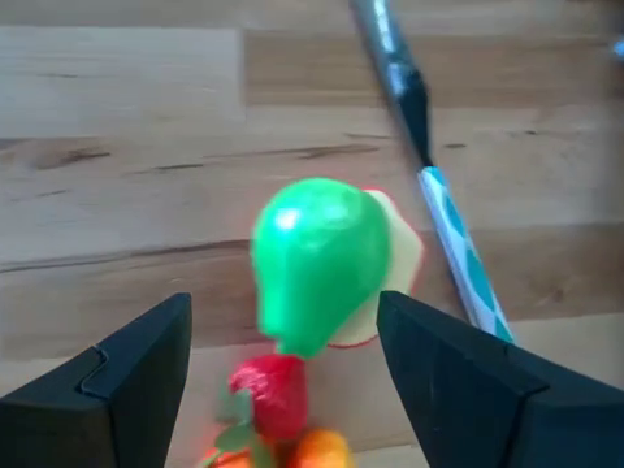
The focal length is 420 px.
For the fingers to point straight at the red strawberry at (268, 376), how much horizontal and vertical travel is needed?
A. left 0 centimetres, up 5 centimetres B. left 0 centimetres, down 5 centimetres
Answer:
B
What distance along the pointing axis separates the jaws from the red strawberry at (268, 376)?
Answer:
3 centimetres
